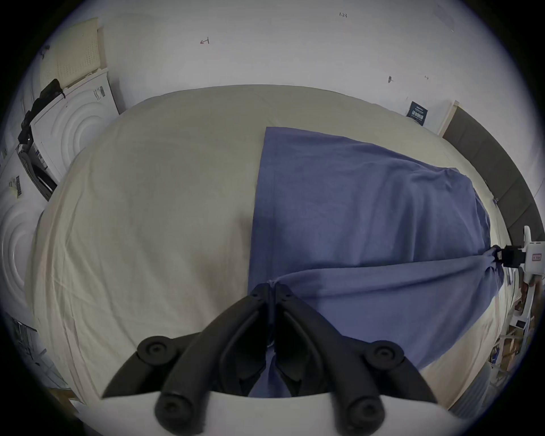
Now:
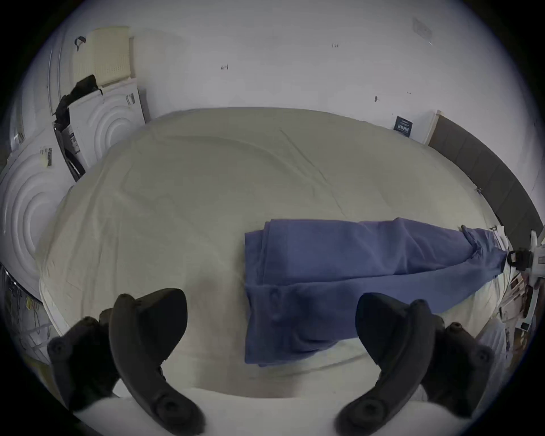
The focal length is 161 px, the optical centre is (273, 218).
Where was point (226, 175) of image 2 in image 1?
[169, 234]
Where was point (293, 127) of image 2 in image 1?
[290, 113]
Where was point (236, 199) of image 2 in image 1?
[181, 297]
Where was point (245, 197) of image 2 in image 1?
[196, 297]
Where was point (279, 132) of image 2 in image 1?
[268, 125]
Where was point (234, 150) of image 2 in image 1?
[191, 169]
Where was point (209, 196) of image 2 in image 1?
[146, 283]
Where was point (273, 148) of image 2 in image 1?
[254, 160]
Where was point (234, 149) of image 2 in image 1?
[192, 166]
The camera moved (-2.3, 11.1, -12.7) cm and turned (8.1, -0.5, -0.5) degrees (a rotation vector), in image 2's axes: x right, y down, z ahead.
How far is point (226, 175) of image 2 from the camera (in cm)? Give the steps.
Same point in image 1: (169, 234)
Lens distortion: too large to triangulate
Depth by eye: about 26.7 cm
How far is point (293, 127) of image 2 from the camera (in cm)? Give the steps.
Same point in image 1: (290, 113)
Lens distortion: too large to triangulate
Depth by eye: about 48.1 cm
